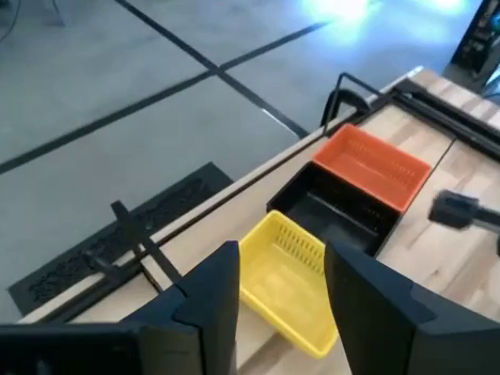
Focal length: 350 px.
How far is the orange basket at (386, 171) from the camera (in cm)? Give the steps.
Actual span ≈ 16.1 cm
Edges: (330, 140), (418, 190)
Span in pixels = √((418 - 330)² + (190 - 140)²) = 101 px
Distance from the camera = focal length × actual span / span in pixels = 350 × 16.1 / 101 = 55.8 cm
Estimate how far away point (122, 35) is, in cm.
256.9
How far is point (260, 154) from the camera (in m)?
1.87
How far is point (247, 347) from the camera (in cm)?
43.8
